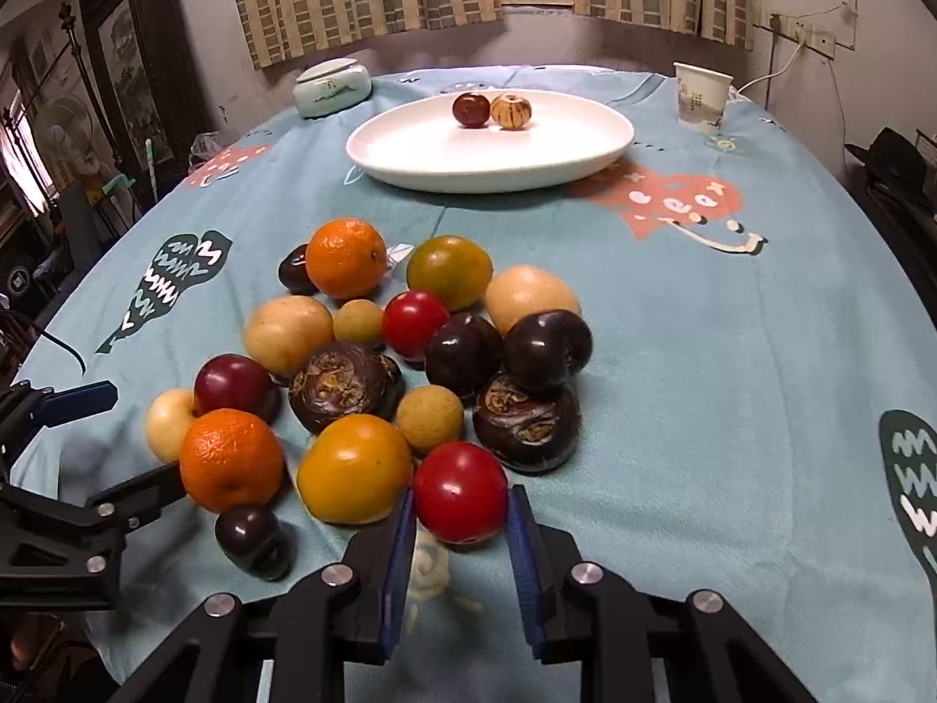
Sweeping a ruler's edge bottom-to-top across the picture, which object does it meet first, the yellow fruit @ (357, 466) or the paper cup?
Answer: the yellow fruit
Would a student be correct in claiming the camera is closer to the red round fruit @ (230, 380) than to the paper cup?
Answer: yes
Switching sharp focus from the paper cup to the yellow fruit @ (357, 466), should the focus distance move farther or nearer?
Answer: nearer
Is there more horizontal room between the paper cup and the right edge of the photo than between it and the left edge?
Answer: no
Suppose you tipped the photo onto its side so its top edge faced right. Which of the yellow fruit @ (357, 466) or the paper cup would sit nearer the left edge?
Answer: the yellow fruit
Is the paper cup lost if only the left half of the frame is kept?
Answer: yes
